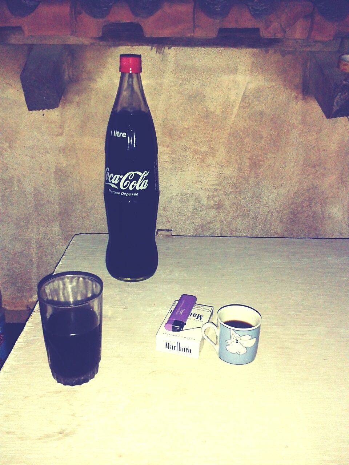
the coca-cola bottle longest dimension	324 millimetres
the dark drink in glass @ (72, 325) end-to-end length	133 millimetres
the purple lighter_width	21 millimetres
